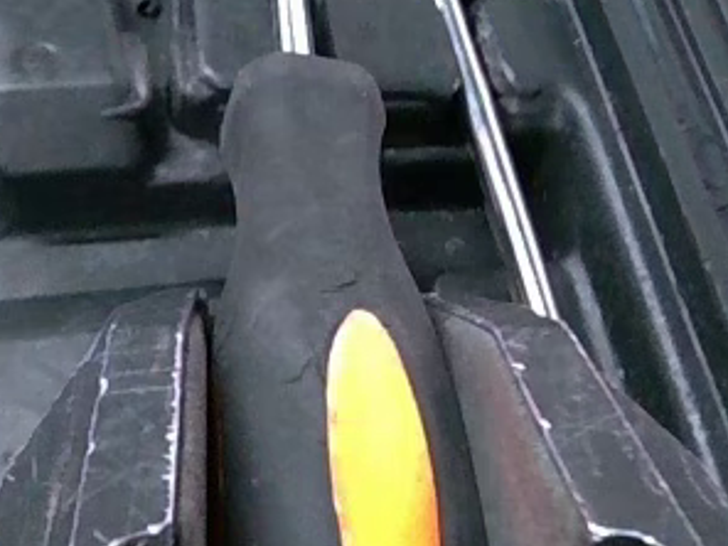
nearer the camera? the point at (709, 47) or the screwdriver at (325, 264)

The screwdriver at (325, 264) is closer.

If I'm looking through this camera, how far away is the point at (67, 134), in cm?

The depth is 12.4 cm.

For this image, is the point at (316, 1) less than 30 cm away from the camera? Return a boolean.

true

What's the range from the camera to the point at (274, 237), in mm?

It's roughly 96 mm from the lens.

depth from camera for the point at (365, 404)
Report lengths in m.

Looks like 0.082 m.

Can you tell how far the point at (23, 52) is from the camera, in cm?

About 12.4 cm.

